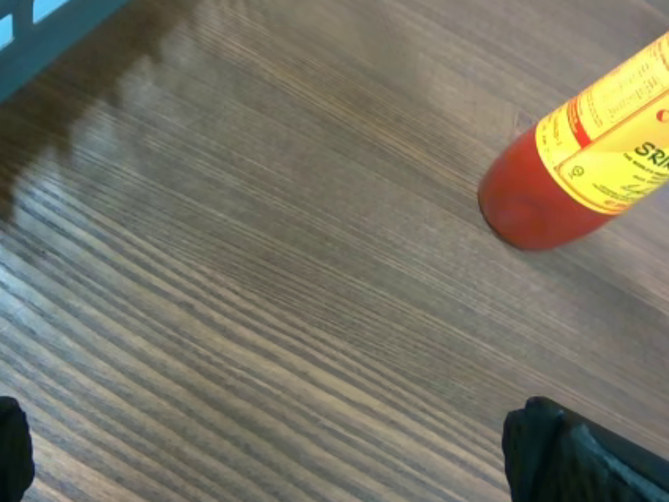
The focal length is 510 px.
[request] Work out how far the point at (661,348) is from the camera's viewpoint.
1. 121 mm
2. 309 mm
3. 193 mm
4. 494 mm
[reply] 2. 309 mm
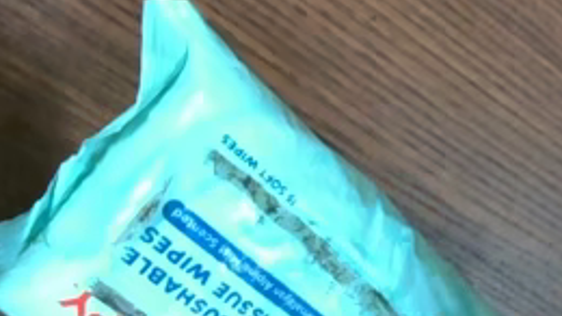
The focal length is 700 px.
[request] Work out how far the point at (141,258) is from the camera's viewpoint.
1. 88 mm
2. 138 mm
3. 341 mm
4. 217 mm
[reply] 2. 138 mm
